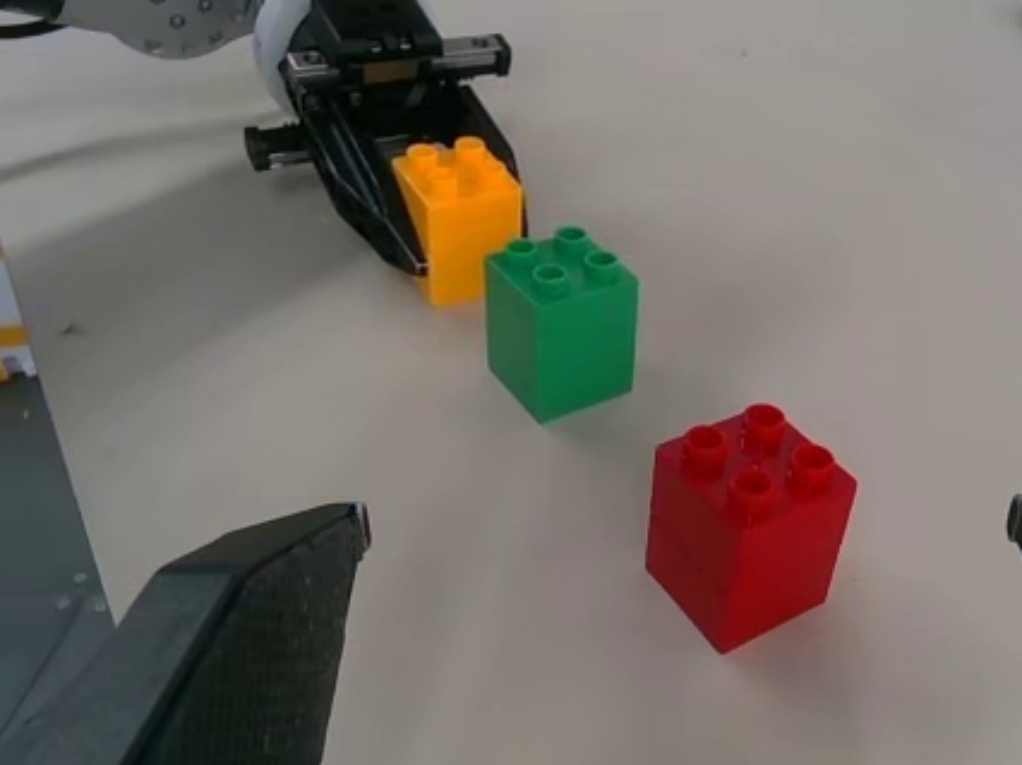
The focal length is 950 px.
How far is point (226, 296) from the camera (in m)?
0.321
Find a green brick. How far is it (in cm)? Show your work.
Pixel: (560, 296)
Endpoints: (559, 231), (567, 413)
Size in the image = √((567 - 559)² + (413 - 231)²) = 182 px
Physical size ≈ 5.1 cm
Distance from the camera = focal length · physical size / size in the image = 950 · 5.1 / 182 = 26.6 cm
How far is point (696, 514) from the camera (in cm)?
20.0
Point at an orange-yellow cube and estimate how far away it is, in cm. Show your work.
Pixel: (464, 195)
Endpoints: (452, 151), (482, 299)
Size in the image = √((482 - 452)² + (299 - 151)²) = 151 px
Physical size ≈ 4.7 cm
Distance from the camera = focal length · physical size / size in the image = 950 · 4.7 / 151 = 29.6 cm
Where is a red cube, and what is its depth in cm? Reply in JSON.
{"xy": [752, 500], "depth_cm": 18.7}
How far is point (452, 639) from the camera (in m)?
0.215
